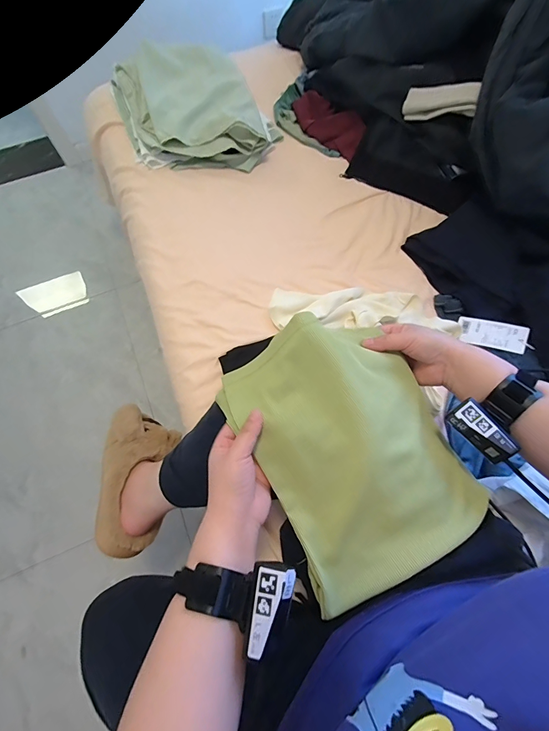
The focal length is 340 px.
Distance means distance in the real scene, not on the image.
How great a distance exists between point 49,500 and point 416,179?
1261mm

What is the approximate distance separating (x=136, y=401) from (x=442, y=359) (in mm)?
939

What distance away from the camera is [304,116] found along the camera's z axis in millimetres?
857

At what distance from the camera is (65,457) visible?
98.9 cm

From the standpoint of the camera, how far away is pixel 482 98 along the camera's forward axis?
0.624 m

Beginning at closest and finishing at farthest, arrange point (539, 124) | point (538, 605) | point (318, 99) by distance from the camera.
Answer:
point (538, 605) < point (539, 124) < point (318, 99)

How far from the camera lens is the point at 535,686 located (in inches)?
7.39

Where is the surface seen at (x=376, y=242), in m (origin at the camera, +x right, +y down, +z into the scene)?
(0.224, -0.270, 0.750)

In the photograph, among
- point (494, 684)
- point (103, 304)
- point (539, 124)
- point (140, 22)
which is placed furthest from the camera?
point (140, 22)

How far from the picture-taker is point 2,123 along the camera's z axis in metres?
2.021

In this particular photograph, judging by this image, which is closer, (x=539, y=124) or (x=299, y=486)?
(x=299, y=486)

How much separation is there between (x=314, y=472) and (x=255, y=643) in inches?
6.11

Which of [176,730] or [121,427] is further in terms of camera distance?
[121,427]

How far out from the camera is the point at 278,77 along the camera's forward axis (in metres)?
0.953

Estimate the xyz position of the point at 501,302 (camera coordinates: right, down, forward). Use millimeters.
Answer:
(420, -116, 631)

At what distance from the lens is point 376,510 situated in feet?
1.162

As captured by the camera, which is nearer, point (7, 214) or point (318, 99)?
point (318, 99)

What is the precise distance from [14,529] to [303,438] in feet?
3.335

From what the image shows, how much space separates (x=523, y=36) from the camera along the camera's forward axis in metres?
0.558

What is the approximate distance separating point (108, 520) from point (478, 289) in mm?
792

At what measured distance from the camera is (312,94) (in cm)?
86.3

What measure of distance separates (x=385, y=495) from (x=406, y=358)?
17.8 cm

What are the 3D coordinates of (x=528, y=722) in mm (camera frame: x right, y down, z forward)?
(132, 187, 178)
